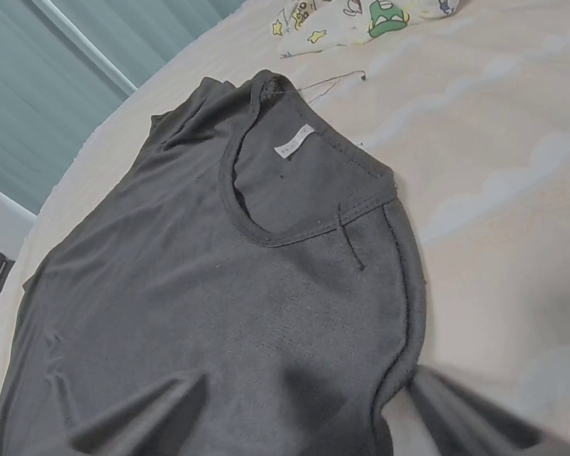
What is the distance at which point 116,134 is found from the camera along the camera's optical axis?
736 mm

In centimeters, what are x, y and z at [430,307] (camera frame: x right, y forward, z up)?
(5.7, 10.1, -3.1)

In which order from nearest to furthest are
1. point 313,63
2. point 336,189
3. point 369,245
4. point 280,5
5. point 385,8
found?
point 369,245 → point 336,189 → point 385,8 → point 313,63 → point 280,5

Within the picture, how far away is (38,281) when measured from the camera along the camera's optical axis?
0.42 metres

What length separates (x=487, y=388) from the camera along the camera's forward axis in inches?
2.93

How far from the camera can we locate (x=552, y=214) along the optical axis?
3.46 inches

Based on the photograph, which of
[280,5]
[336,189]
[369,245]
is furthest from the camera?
[280,5]

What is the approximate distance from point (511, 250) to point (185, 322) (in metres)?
0.17

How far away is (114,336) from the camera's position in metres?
0.20

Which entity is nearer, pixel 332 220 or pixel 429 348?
pixel 429 348

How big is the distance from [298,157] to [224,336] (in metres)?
0.12

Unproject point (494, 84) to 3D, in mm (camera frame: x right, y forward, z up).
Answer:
(126, 135, 87)

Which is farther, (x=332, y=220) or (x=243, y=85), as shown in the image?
(x=243, y=85)

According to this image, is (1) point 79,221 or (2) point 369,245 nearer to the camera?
(2) point 369,245

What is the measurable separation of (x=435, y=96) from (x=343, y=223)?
0.345 ft

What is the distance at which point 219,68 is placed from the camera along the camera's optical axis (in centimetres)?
47.1

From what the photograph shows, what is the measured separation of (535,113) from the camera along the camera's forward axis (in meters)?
0.11

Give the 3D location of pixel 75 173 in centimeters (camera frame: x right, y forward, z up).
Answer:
(-73.6, 86.1, 19.1)

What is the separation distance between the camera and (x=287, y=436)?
99 mm

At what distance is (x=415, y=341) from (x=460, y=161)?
9.1 centimetres

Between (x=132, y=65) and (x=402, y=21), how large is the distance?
1.67 meters

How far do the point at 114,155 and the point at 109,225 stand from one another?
0.34 metres

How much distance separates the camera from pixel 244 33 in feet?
1.83
